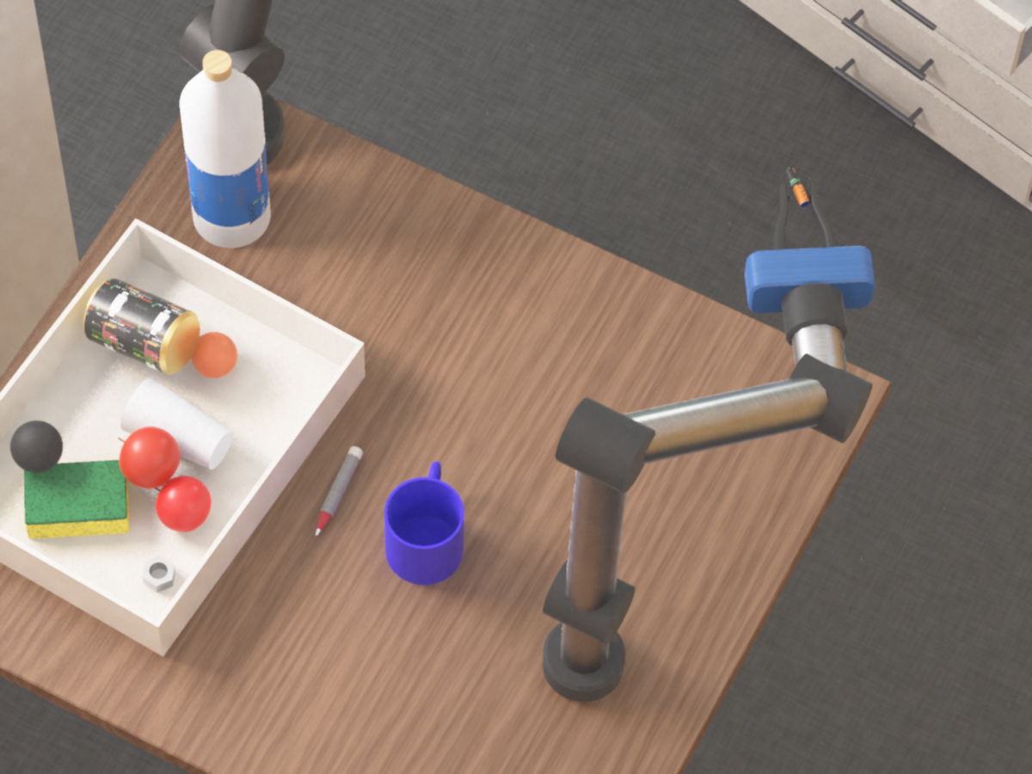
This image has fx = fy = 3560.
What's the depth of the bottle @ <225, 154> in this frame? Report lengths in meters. Looks like 3.85 m.
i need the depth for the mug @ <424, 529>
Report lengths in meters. The depth is 3.85 m.
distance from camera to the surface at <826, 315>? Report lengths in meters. 3.55 m or so.
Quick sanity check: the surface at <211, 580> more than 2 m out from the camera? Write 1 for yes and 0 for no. 1
